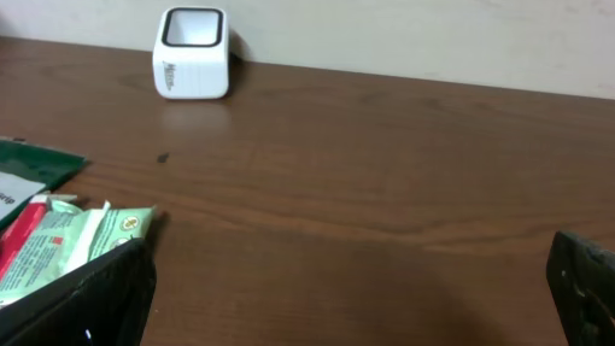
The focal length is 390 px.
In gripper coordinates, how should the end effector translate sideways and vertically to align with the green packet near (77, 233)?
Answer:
left 18.5cm, down 10.7cm
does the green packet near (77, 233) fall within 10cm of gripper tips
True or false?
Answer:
false
